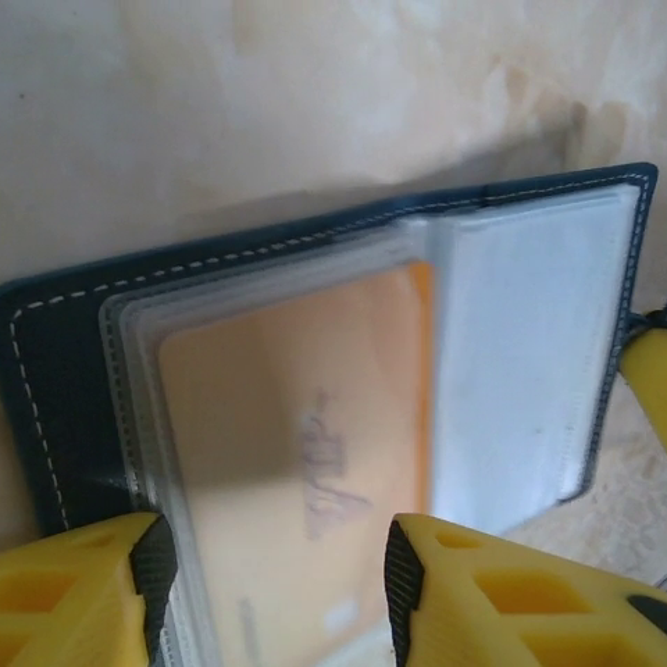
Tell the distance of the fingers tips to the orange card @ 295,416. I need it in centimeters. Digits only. 2.1
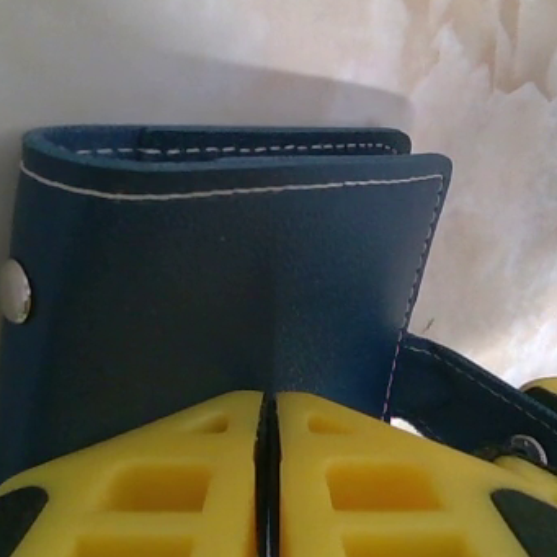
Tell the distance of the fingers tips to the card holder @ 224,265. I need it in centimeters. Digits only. 2.8
